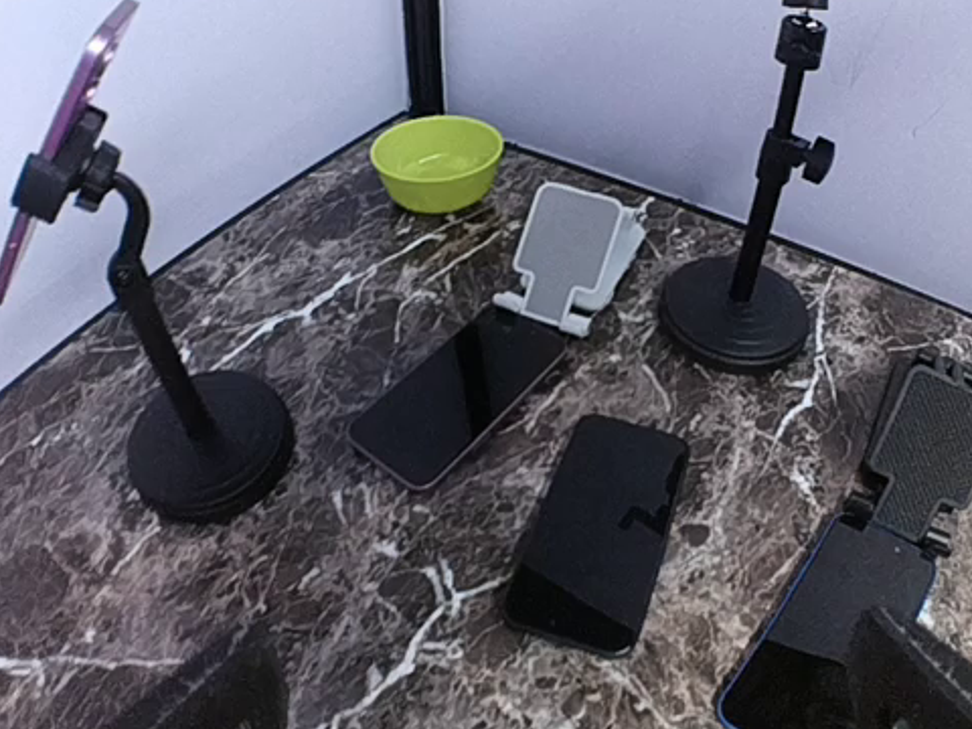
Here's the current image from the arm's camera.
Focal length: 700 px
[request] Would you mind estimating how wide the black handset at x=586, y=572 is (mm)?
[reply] 71 mm.
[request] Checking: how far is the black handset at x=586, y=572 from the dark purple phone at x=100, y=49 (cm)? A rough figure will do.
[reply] 33 cm.
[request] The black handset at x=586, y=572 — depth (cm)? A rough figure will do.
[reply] 34 cm.
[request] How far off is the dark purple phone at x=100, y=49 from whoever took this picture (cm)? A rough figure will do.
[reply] 21 cm.
